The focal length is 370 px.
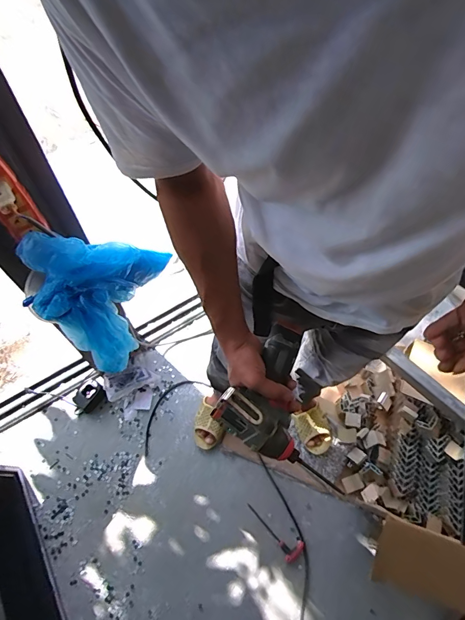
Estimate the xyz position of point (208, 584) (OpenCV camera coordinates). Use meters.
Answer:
(-0.065, 0.757, 1.012)

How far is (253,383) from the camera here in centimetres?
50.2

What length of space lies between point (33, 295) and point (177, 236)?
0.44 metres

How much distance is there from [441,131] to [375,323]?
1.183 feet

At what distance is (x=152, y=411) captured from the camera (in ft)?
4.07

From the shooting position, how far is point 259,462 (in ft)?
3.83

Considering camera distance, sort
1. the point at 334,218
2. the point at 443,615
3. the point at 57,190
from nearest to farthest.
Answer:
the point at 334,218, the point at 57,190, the point at 443,615

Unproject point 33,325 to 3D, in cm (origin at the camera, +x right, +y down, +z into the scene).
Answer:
(-76.6, 5.8, 141.0)

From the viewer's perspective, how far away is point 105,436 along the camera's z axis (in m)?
1.20

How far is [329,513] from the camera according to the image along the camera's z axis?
110.6cm

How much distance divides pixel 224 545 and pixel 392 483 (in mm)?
519

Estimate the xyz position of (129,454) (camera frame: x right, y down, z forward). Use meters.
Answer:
(-0.330, 0.462, 1.172)

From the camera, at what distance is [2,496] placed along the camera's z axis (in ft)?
3.53

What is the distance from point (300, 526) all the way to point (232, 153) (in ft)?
3.70

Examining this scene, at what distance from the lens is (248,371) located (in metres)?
0.51

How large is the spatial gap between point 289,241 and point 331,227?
0.180ft

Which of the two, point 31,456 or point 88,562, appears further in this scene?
point 31,456

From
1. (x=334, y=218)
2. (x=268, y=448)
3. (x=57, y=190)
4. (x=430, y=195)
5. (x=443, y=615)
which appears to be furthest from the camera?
(x=443, y=615)

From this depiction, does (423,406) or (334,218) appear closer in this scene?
(334,218)

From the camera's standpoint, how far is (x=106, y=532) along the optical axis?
106.0 cm

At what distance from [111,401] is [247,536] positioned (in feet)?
1.90

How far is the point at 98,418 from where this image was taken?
1.22 metres

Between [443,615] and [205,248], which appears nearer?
[205,248]
